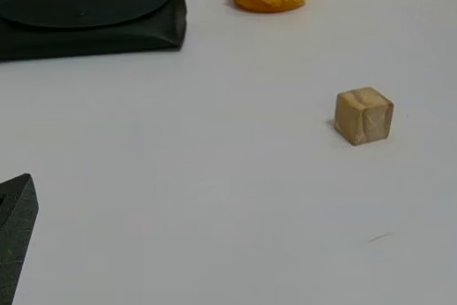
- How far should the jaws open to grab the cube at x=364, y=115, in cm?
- approximately 3.5cm
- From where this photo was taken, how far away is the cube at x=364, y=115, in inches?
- approximately 13.5in
